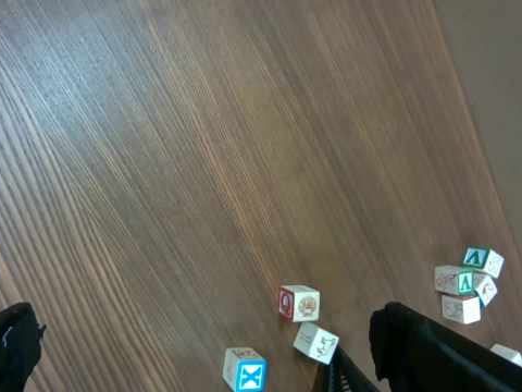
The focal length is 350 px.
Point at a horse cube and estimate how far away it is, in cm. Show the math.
Location: (314, 341)
Opposite edges: (298, 334), (334, 352)
Span in the image = √((334 - 298)² + (352 - 334)²) = 40 px
Physical span ≈ 4.0 cm
Distance = focal length · physical span / span in the image = 350 · 4.0 / 40 = 35.0 cm
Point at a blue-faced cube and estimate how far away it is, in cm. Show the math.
Location: (245, 369)
Opposite edges: (223, 369), (265, 369)
Span in the image = 265 - 223 = 42 px
Physical span ≈ 4.1 cm
Distance = focal length · physical span / span in the image = 350 · 4.1 / 42 = 34.2 cm
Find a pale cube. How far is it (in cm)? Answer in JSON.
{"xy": [460, 306], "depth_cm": 43.8}
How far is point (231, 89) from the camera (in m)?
0.359
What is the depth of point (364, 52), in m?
0.422
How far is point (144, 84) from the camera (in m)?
0.329
